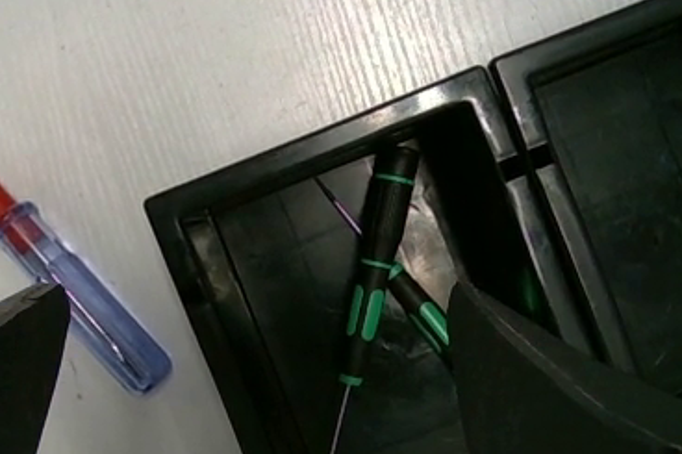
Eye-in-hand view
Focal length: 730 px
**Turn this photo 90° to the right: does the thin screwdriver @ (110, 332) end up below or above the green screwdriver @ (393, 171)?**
Above.

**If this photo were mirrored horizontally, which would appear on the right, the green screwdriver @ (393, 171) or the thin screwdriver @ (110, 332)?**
The thin screwdriver.

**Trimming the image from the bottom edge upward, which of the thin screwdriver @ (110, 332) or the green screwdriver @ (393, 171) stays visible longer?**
The green screwdriver.

